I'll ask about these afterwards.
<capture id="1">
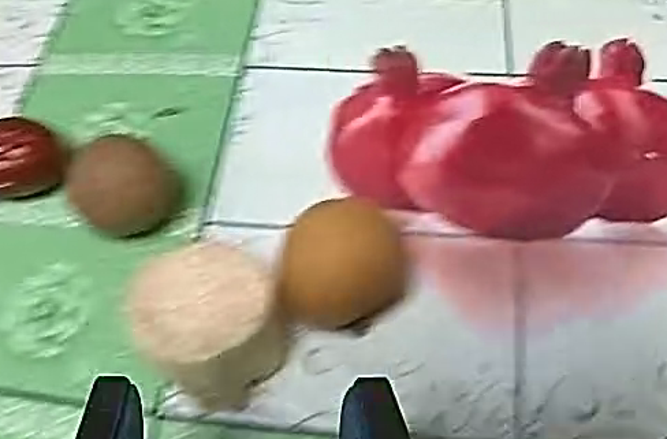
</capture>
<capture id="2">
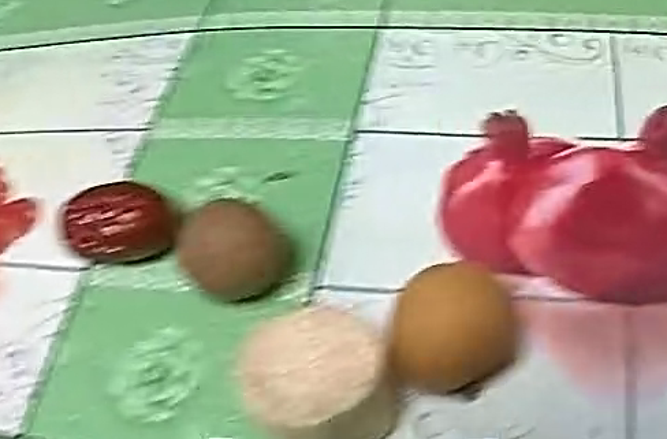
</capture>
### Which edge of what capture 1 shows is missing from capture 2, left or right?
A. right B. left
A

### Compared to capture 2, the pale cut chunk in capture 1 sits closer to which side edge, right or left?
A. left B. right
A

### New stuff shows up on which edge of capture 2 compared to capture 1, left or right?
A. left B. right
A

